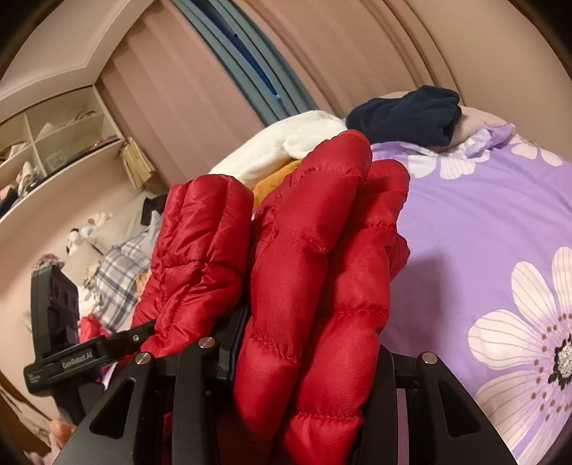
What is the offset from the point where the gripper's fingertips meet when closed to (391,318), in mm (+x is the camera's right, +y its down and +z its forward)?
(106, 40, 64)

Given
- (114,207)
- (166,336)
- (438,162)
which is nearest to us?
(166,336)

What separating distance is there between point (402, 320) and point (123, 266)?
43.61 inches

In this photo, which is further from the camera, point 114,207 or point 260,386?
point 114,207

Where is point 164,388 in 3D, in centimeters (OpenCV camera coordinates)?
(-5.0, 6.0, 6.6)

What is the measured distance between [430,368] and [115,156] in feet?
6.478

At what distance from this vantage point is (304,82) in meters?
0.931

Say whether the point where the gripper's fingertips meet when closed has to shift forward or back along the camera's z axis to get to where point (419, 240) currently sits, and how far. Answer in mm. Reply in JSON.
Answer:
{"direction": "forward", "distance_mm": 119}

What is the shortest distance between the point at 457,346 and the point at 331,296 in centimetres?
15.3

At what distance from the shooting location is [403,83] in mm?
827

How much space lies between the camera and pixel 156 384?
2.45 inches

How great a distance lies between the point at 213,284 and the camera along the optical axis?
0.103 meters

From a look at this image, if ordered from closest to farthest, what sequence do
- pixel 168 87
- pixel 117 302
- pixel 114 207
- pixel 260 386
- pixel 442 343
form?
pixel 260 386
pixel 442 343
pixel 117 302
pixel 168 87
pixel 114 207

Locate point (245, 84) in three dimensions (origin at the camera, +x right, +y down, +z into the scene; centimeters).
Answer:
(-22.6, -88.2, 98.3)

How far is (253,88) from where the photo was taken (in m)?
0.994

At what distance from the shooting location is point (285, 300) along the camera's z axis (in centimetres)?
6.9

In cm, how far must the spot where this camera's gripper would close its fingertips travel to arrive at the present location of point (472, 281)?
18.8

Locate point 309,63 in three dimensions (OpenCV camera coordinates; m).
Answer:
(0.123, -0.947, 0.871)

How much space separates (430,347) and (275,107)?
1.256 meters

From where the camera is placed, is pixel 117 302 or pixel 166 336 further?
pixel 117 302

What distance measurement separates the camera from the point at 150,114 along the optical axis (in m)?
1.130

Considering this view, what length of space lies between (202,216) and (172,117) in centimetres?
149.9

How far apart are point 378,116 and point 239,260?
1.615ft

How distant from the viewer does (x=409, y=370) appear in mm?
68

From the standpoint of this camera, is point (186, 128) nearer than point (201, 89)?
No

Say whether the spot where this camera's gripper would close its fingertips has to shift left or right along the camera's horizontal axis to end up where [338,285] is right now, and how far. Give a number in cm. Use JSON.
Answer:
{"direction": "right", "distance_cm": 1.8}

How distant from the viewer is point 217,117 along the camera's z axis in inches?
44.74
